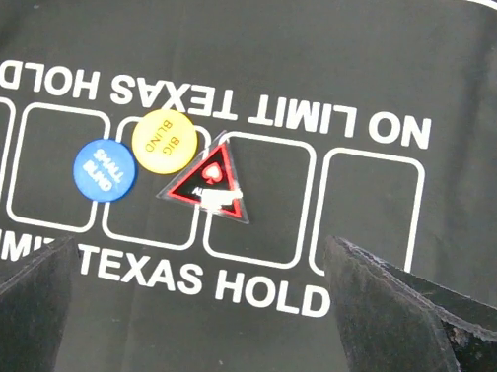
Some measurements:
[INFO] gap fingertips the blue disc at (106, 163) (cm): 20.0
